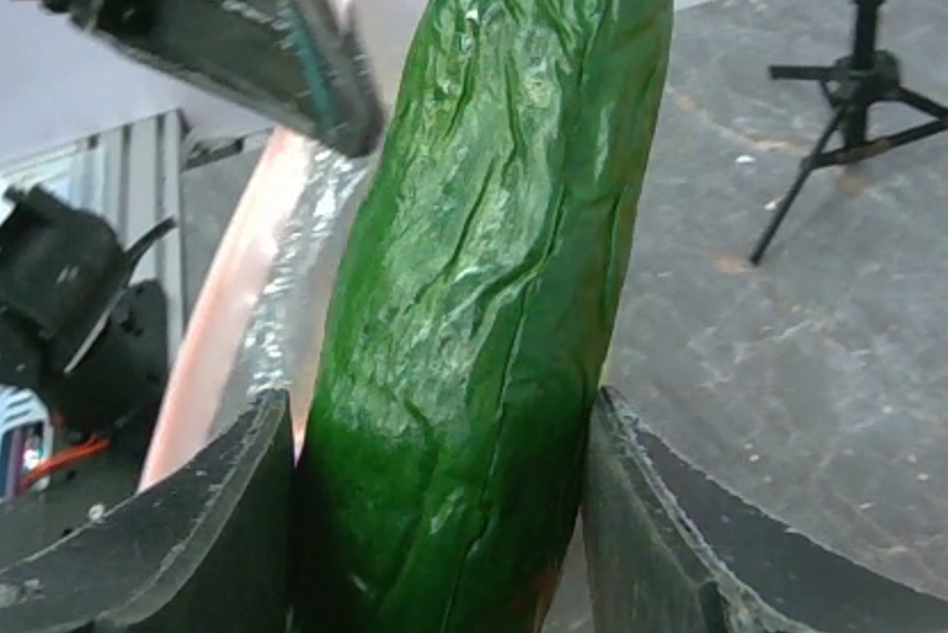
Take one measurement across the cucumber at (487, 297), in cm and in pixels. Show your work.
Physical size ≈ 3.8 cm
Endpoints: (340, 268), (613, 323)
Apparent size = √((613 - 340)² + (323 - 268)²) = 278 px
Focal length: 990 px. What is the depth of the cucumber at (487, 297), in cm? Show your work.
Depth = focal length × physical size / apparent size = 990 × 3.8 / 278 = 13.5 cm
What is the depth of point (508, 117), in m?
0.130
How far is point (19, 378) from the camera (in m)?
0.520
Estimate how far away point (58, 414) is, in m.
0.568
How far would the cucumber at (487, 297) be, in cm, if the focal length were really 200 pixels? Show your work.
Depth = focal length × physical size / apparent size = 200 × 3.8 / 278 = 2.7 cm
